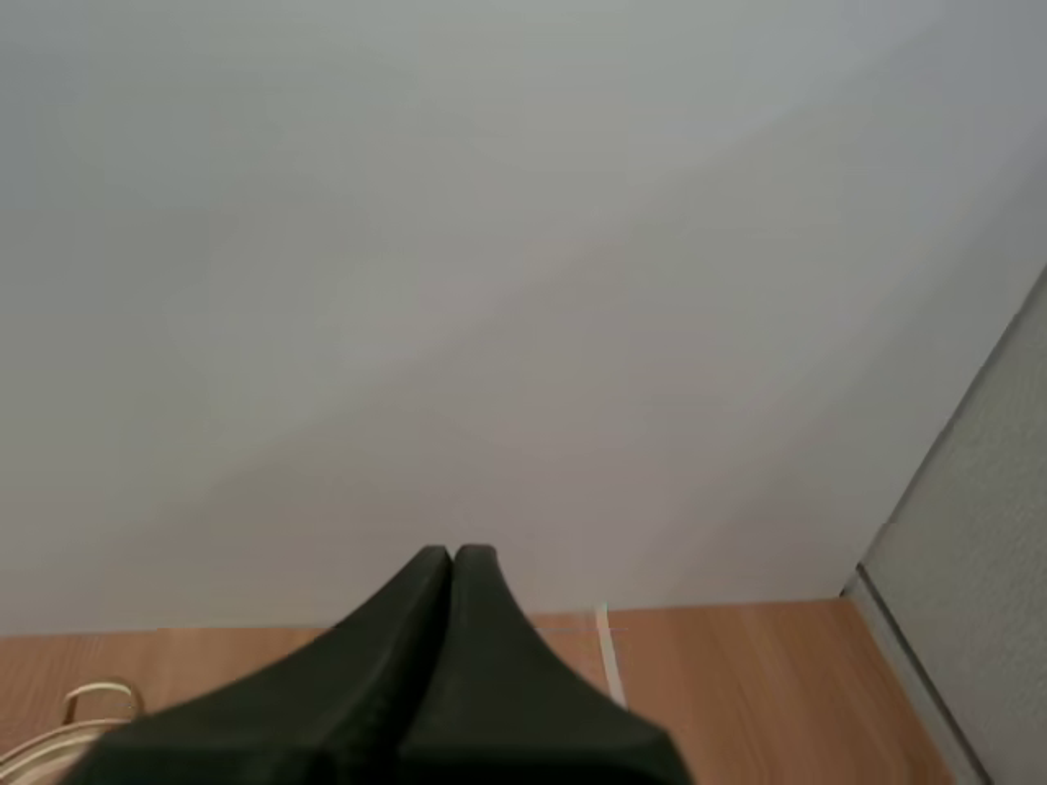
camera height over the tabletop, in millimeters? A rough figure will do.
562 millimetres
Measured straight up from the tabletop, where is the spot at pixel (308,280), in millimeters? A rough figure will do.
372 millimetres
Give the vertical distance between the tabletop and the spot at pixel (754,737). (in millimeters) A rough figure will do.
0 millimetres
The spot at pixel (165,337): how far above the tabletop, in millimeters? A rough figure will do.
333 millimetres
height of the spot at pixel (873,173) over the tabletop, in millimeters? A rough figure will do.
440 millimetres
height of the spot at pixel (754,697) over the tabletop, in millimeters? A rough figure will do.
0 millimetres
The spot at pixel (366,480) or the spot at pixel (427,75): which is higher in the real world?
The spot at pixel (427,75)
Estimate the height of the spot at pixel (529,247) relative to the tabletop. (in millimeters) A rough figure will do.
393 millimetres
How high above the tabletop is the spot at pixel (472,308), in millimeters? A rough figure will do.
351 millimetres
